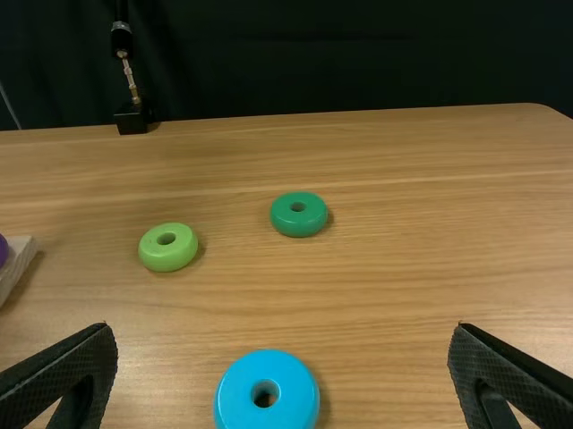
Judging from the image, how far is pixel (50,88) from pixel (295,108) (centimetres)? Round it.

~49 cm.

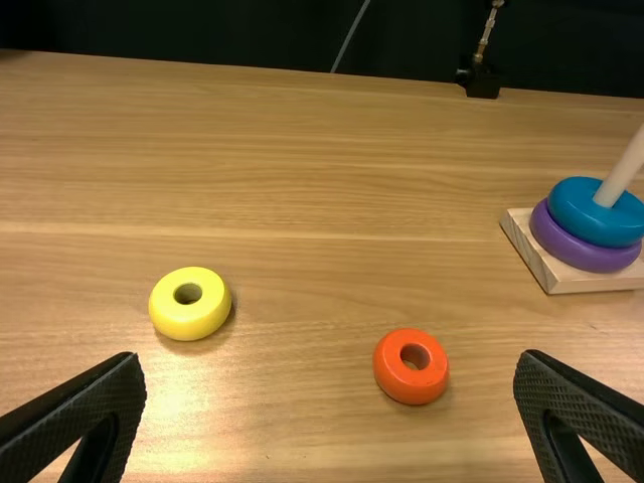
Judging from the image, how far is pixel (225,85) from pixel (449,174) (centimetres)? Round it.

~31 cm.

